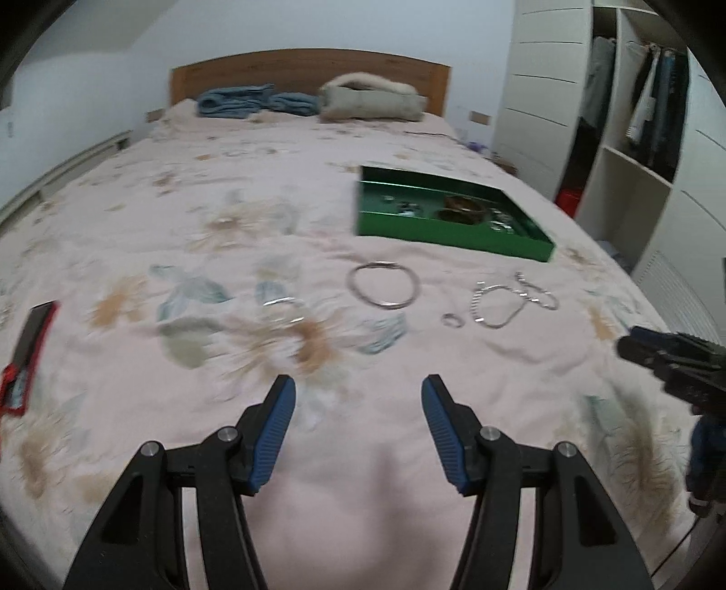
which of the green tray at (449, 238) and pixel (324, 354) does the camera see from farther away The green tray at (449, 238) is further away.
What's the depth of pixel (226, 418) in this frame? About 15.5 centimetres from the camera.
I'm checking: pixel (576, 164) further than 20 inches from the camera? Yes
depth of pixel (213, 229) Estimated at 31.5 centimetres.
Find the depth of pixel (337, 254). Pixel (337, 254) sits about 30.0 centimetres away.
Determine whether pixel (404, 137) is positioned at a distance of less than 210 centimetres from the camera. Yes
